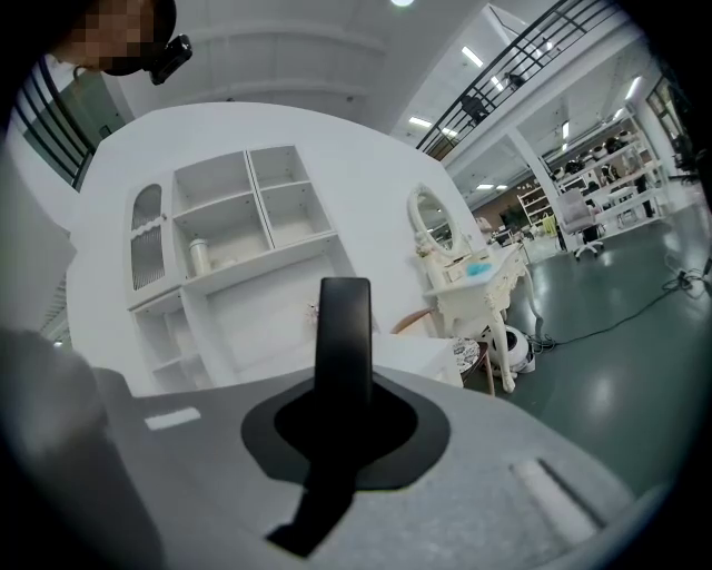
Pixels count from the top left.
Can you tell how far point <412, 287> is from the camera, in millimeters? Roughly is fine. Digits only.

1122

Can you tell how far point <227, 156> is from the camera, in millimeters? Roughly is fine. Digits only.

632

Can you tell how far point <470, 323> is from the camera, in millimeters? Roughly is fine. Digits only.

1263

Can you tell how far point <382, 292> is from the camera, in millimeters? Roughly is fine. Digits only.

1035

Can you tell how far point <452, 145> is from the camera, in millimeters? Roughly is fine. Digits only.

2718

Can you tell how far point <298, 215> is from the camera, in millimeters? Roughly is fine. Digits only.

942

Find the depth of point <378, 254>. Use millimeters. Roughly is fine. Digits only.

1084

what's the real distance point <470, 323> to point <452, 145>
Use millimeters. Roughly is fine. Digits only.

3855

